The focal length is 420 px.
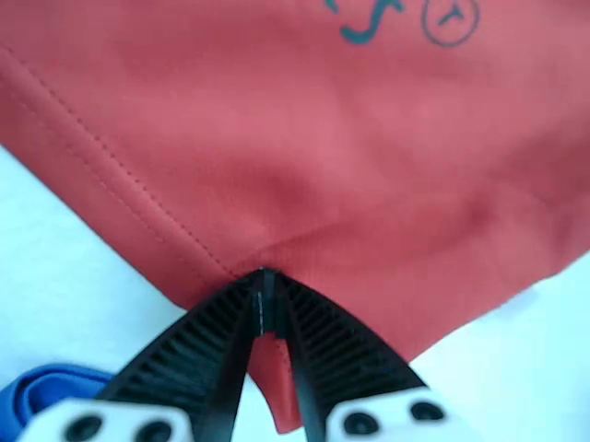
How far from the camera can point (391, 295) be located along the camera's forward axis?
149 mm

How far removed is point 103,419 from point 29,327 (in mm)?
80

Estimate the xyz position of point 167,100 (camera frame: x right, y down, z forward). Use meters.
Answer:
(-0.035, -0.033, 0.115)

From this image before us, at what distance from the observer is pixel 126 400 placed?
0.078m

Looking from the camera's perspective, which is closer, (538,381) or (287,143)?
(287,143)

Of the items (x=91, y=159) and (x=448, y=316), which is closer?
(x=91, y=159)

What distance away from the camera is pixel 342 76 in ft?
0.414

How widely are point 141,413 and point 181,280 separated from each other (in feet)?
0.201

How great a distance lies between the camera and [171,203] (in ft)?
0.402

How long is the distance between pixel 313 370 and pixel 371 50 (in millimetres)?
93

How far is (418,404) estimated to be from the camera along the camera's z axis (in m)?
0.077

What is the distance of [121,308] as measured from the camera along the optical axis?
133 mm

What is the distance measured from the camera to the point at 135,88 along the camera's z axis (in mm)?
112

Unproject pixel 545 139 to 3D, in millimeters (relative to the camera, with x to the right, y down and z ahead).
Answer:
(90, -29, 150)

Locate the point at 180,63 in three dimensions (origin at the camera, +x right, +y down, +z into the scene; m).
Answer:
(-0.031, -0.043, 0.112)

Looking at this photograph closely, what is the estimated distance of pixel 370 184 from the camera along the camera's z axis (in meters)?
0.138

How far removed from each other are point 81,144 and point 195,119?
1.21 inches

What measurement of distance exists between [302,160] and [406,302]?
6.5cm

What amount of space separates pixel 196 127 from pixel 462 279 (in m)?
0.108

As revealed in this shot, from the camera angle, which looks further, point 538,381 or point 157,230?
point 538,381

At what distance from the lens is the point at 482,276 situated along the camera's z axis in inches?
6.16
